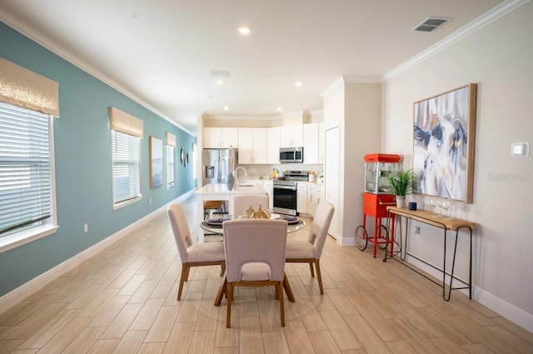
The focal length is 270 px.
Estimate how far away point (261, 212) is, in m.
2.632
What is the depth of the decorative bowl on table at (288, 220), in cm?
280.3
